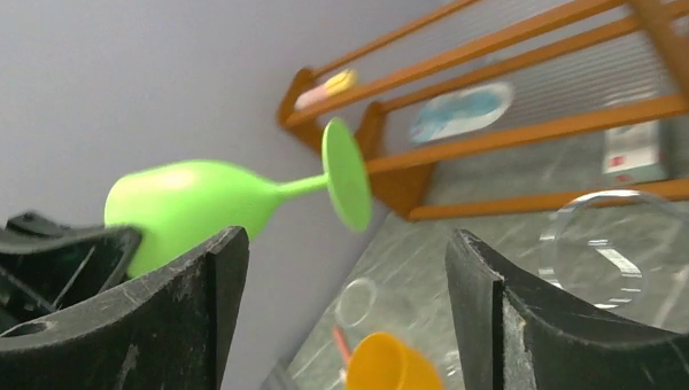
From where the picture was taken, the spot at (371, 178) is about 31.5 inches away.
Between the spot at (171, 9) and the spot at (481, 332), the one more in the foreground is the spot at (481, 332).
The range from the camera to the spot at (256, 100) is 31.3 inches.
The spot at (481, 332) lies at a distance from the spot at (256, 100) of about 28.8 inches.
Between the spot at (508, 141) and the spot at (0, 263), the one more in the foreground is the spot at (0, 263).
Looking through the camera, the spot at (560, 224) is about 24.9 inches away.
Straight-line distance, the spot at (371, 178) to the spot at (560, 224): 11.7 inches.
